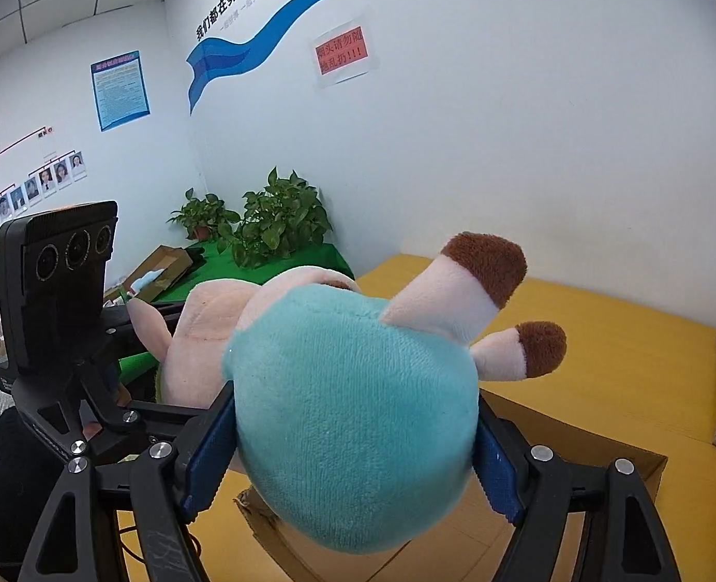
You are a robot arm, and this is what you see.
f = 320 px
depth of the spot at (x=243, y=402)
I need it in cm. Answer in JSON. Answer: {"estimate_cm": 8.8}
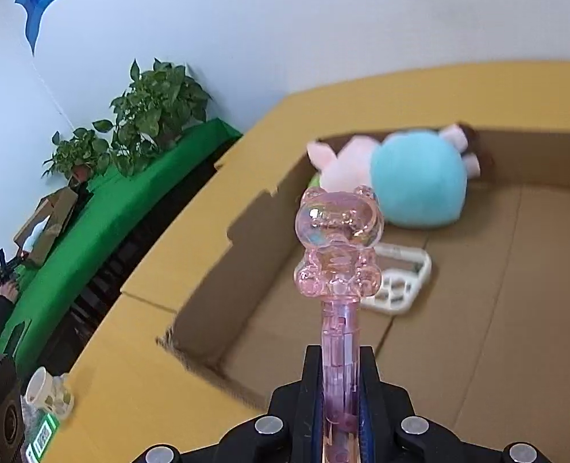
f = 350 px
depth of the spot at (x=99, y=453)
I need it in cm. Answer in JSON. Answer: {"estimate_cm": 36.2}
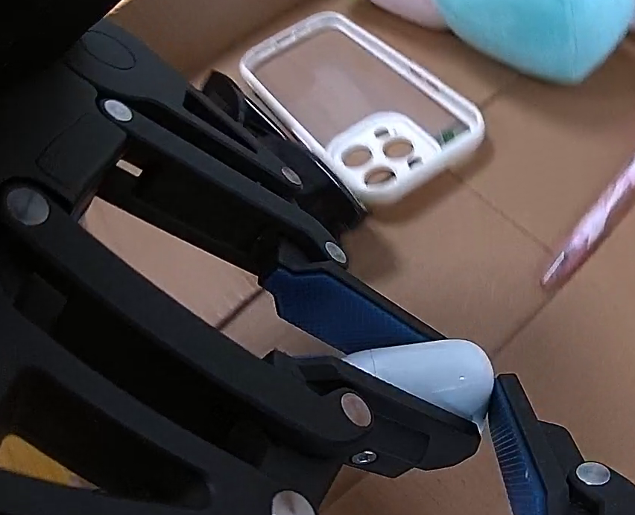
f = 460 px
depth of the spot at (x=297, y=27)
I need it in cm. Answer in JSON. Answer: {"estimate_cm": 27.6}
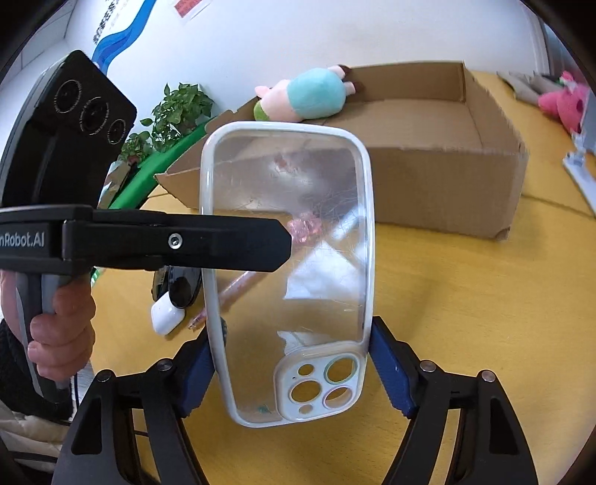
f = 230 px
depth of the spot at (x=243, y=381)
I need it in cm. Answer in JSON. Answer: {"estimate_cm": 9.7}
